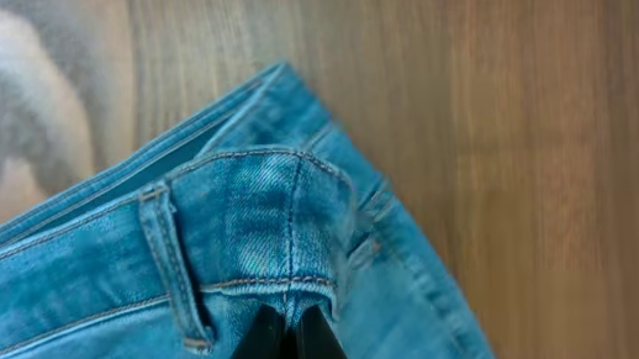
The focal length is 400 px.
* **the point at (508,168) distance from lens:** 25.9cm
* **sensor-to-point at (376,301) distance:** 23.6cm
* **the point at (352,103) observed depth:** 22.6cm
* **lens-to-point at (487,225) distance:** 25.8cm
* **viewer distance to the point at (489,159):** 25.4cm
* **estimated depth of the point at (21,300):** 18.2cm
